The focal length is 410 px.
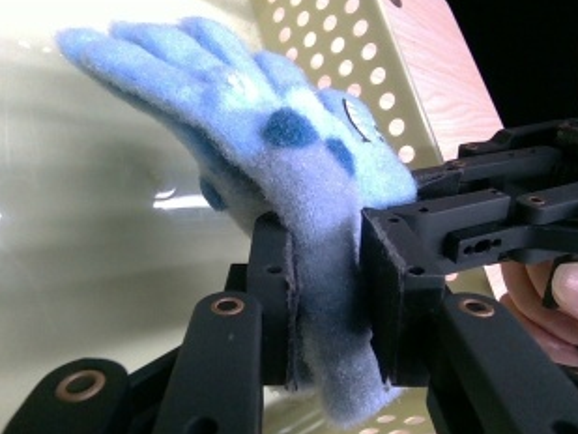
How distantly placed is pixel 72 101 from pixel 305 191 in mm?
126

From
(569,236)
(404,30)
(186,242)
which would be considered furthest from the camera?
(404,30)

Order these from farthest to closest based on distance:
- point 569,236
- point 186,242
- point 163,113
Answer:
point 186,242 → point 569,236 → point 163,113

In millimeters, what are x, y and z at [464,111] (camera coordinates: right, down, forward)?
(228, -137, 523)

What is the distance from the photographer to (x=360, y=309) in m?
0.093

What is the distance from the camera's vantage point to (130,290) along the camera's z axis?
0.160 metres

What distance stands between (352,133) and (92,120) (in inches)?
4.40

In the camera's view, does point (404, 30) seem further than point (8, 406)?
Yes

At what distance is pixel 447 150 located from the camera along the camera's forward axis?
17.27 inches

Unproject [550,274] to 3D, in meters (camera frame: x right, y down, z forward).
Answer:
(0.098, 0.021, 0.151)

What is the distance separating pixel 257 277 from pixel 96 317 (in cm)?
10.1

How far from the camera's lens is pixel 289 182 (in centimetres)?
9.5

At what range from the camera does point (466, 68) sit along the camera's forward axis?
0.605 metres

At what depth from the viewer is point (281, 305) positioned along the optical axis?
0.074 m

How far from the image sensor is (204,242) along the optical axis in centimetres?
18.9

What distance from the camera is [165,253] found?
175 mm

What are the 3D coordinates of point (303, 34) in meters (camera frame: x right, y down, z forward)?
(0.009, -0.110, 0.244)

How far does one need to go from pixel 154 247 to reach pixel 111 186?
31 millimetres

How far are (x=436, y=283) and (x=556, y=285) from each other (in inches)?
4.08

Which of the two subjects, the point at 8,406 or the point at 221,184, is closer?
the point at 221,184

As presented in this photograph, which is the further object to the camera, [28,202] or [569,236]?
[28,202]

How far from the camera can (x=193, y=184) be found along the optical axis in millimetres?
196

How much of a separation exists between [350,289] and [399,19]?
0.469 m
